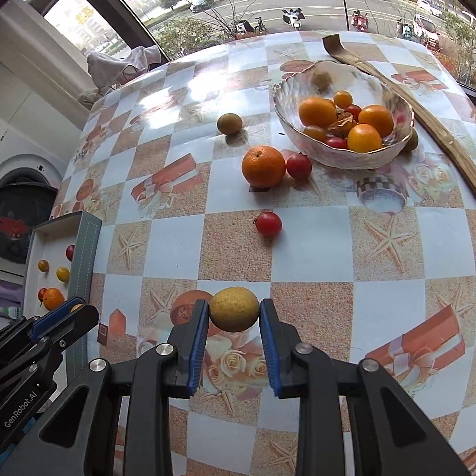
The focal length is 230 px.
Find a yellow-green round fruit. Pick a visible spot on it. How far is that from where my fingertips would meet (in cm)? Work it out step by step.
Where the fingertips would meet: pixel (234, 312), depth ≈ 12.9 cm
Yellow-green round fruit: pixel (234, 308), depth ≈ 11.0 cm
Forward = object depth − fingertip depth = 11.0 − 12.9 = -1.9 cm
Right of the fingertips ≈ 0.0 cm
Down from the fingertips ≈ -0.7 cm
Total distance = √(forward² + right² + down²) = √((-1.9)² + 0.0² + (-0.7)²) = 2.0 cm
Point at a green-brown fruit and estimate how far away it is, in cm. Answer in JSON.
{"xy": [229, 123], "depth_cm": 21.4}
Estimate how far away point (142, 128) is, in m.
0.301
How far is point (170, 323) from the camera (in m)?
0.197
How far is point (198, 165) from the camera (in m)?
0.235
